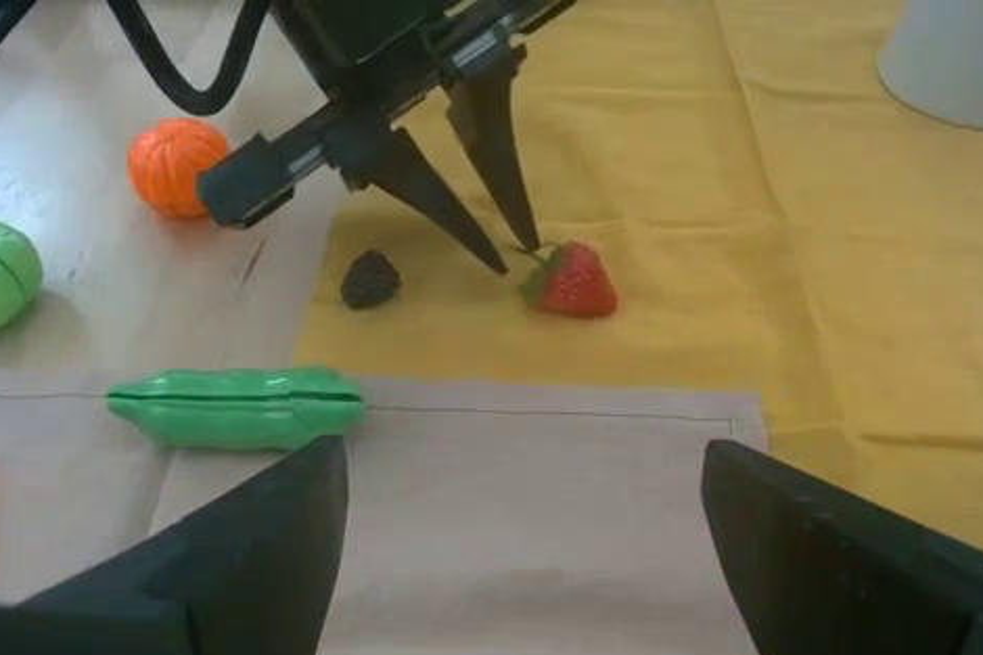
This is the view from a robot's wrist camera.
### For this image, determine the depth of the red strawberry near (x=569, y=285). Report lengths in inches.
11.3

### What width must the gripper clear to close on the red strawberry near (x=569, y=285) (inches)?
1.3

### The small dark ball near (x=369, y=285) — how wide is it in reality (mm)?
27

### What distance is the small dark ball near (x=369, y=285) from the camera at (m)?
0.301

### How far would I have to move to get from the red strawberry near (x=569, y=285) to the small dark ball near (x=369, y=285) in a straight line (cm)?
8.7

